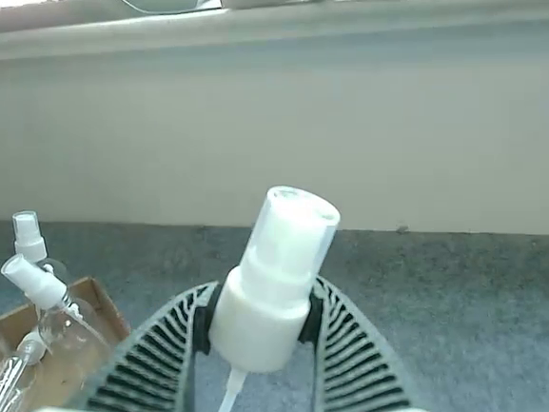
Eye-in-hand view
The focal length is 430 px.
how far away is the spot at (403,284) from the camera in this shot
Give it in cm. Around 44.1 cm.
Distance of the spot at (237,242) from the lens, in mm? Around 541 mm.
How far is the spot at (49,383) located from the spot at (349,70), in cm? Around 40.8 cm.
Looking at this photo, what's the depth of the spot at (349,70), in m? Around 0.434 m.
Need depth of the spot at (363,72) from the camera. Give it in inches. Around 17.0 in.
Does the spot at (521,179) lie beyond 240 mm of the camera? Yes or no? Yes.
